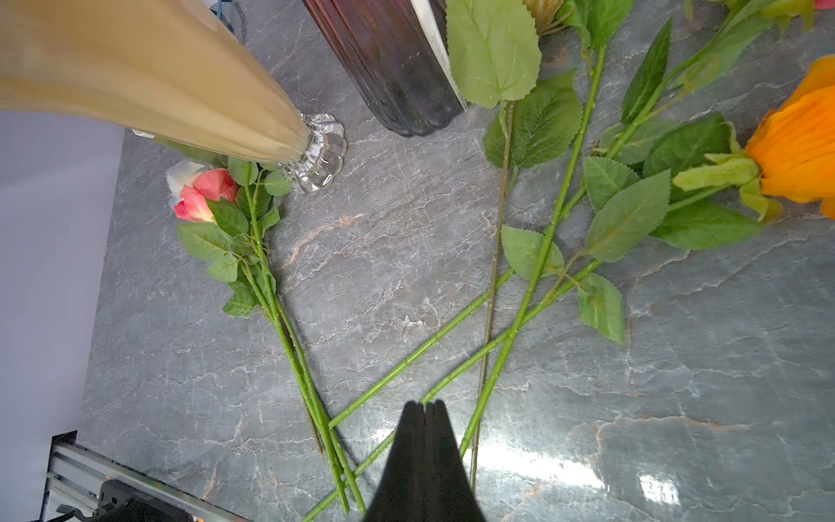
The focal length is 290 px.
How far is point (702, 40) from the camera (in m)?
0.209
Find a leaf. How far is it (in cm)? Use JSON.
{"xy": [491, 29], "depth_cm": 21.4}
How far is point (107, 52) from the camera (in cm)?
15.6
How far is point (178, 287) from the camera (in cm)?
43.1
